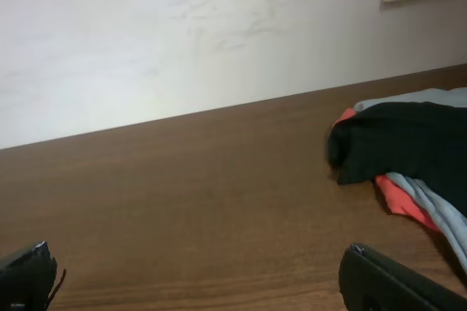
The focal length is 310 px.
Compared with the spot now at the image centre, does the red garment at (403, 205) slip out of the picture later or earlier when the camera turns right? later
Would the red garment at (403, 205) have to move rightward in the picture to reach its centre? no
